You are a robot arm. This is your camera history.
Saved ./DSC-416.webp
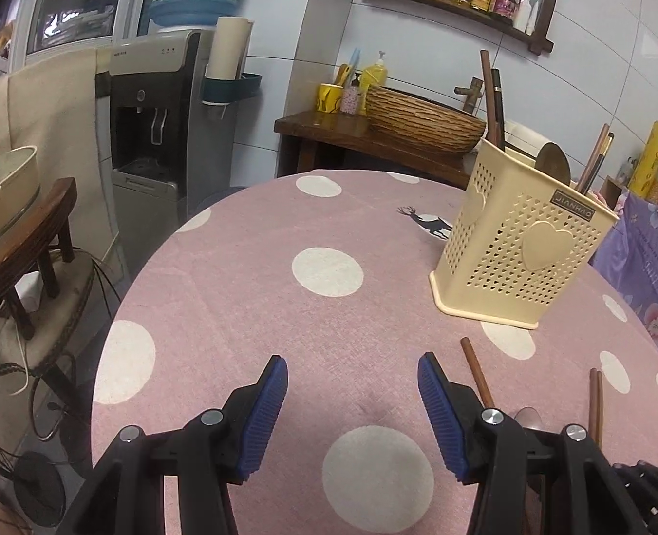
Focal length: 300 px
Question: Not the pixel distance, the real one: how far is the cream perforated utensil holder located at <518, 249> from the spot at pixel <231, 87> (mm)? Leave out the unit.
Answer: 694

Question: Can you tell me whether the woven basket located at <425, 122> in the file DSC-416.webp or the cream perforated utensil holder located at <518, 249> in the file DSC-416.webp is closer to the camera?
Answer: cream perforated utensil holder

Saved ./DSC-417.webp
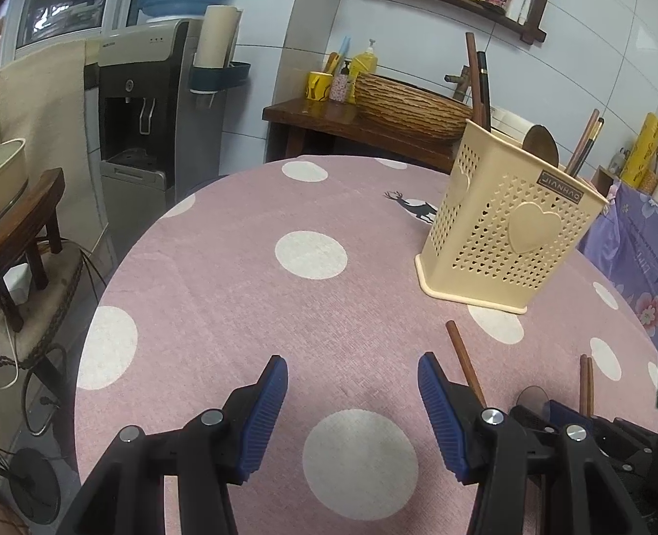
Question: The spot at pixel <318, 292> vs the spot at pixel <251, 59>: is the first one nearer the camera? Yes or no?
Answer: Yes

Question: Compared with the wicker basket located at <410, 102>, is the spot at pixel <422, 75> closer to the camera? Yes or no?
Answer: No

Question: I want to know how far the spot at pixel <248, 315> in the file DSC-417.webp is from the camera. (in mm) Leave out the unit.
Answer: 210

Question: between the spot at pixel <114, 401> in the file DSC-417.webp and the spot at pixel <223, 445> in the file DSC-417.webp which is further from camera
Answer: spot at pixel <114, 401> in the file DSC-417.webp

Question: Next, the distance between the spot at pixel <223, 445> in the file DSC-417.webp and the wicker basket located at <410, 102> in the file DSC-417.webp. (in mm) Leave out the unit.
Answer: 793

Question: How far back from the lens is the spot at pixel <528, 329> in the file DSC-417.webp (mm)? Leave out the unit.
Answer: 252

